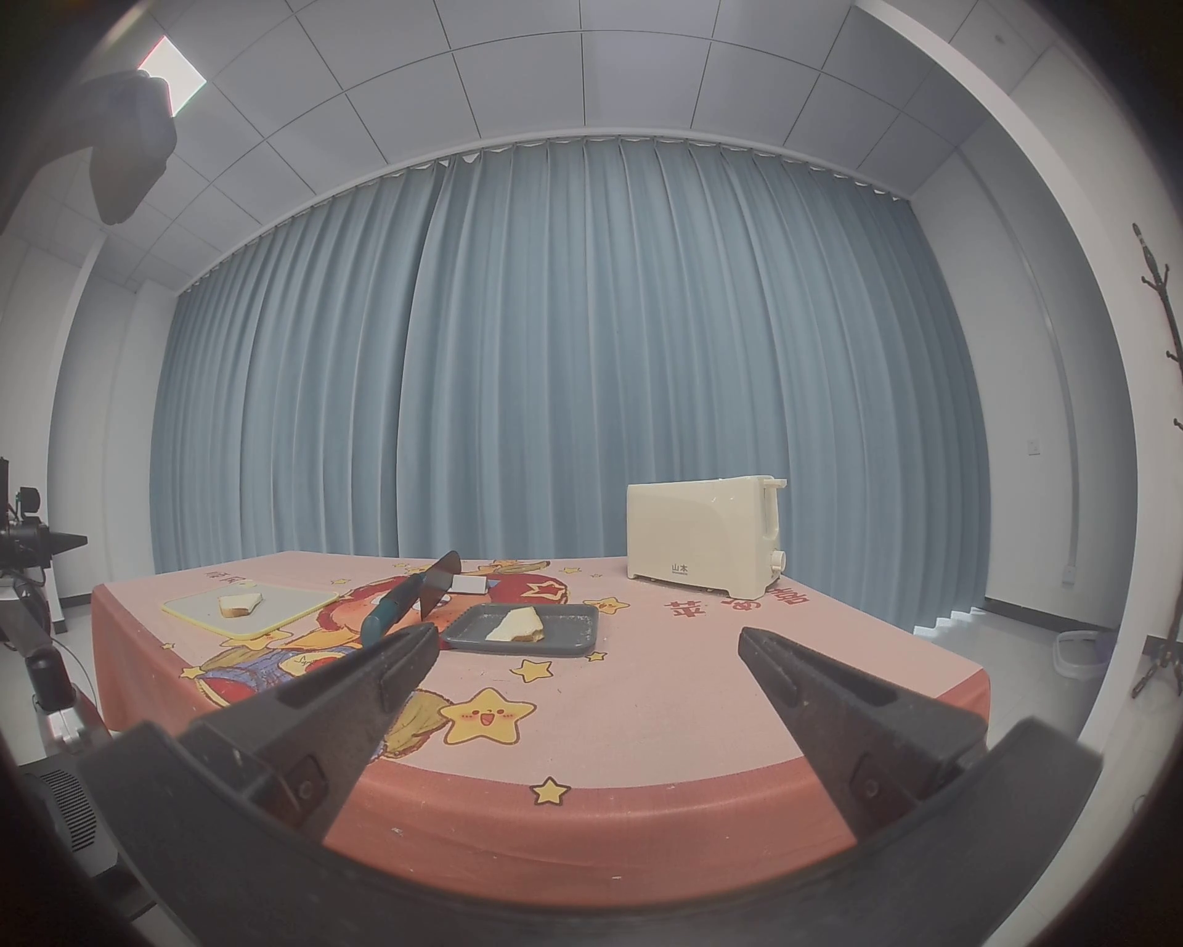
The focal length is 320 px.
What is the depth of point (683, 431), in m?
1.212
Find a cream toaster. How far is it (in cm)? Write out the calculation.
Position in the image: (708, 534)
Edges: (706, 480), (706, 587)
Span in the image = 587 - 480 = 107 px
Actual span ≈ 14.7 cm
Distance from the camera = focal length * actual span / span in the image = 320 * 14.7 / 107 = 44.0 cm
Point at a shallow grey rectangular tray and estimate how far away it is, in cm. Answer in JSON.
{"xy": [569, 626], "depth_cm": 33.7}
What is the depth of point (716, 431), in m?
1.209
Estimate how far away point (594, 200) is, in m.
1.274
